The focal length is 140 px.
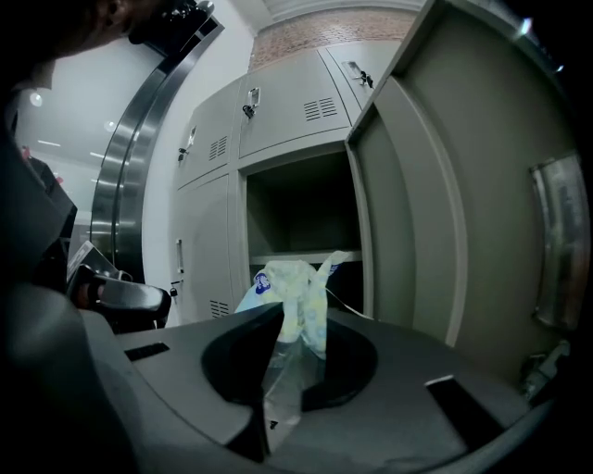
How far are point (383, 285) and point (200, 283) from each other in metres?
0.43

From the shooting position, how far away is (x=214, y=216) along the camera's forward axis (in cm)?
32.2

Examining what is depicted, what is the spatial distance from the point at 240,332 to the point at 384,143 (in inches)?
9.35

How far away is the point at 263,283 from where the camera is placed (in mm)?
134

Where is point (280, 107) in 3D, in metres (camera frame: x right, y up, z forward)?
(-0.036, 0.319, 0.275)

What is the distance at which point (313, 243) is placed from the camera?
2.124 ft

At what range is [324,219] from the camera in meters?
0.63

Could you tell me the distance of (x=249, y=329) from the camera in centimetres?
6.7

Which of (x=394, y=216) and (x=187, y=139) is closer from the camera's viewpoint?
(x=394, y=216)

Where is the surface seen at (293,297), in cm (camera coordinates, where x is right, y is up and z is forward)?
(-0.1, -5.1, 10.8)

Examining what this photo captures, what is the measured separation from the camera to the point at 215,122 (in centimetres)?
35.5

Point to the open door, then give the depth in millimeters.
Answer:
[417, 194], 107 millimeters

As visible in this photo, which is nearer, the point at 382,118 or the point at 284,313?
the point at 284,313

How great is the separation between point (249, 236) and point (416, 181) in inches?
14.41

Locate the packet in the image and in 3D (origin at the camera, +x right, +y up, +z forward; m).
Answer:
[288, 283], at (-0.006, -0.045, 0.126)

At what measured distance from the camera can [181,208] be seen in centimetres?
38.2

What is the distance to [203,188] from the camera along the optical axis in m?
0.34

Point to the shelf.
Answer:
(302, 256)

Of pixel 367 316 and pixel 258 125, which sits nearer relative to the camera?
pixel 367 316

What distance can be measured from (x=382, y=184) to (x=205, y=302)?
0.48m
